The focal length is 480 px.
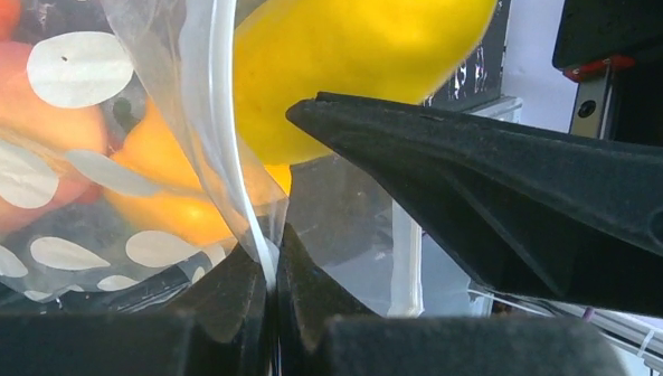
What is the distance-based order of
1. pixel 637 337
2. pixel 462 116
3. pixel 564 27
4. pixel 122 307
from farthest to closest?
pixel 637 337 → pixel 122 307 → pixel 564 27 → pixel 462 116

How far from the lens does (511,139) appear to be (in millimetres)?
97

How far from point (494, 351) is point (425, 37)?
102mm

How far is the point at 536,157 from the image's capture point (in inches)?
3.73

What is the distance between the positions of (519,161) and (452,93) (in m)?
0.56

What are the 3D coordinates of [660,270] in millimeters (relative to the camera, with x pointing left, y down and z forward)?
(-67, 17, 106)

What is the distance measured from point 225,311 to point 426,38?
0.08 metres

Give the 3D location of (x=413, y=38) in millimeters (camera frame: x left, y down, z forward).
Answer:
(-20, -37, 122)

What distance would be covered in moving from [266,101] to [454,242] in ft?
0.23

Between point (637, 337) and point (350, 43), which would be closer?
point (350, 43)

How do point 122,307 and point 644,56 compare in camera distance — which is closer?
point 644,56

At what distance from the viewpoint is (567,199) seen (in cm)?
9.1

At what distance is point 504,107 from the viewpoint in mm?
744

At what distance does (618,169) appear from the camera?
0.09 metres

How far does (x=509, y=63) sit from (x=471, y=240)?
67.1cm

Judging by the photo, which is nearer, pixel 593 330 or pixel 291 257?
pixel 593 330

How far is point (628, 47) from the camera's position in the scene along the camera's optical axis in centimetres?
14.3

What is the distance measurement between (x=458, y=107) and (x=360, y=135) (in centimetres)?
57.1

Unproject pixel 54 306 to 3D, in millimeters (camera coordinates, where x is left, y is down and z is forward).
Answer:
(192, 82, 318)

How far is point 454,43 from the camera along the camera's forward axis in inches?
4.97

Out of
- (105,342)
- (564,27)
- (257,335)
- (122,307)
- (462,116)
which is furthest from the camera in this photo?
(122,307)

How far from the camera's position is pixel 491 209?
0.12 meters

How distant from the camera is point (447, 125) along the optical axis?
0.334 feet
